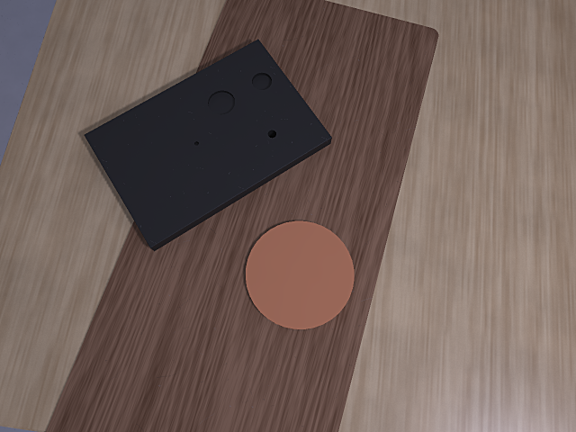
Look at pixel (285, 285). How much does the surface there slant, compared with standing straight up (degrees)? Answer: 90 degrees
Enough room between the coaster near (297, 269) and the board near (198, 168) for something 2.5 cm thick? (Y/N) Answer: Y
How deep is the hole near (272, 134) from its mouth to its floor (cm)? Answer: 1.2 cm
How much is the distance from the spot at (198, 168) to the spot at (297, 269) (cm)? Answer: 14.0 cm
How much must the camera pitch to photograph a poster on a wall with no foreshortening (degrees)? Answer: 74 degrees
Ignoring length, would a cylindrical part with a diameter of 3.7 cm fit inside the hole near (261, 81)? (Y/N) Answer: N
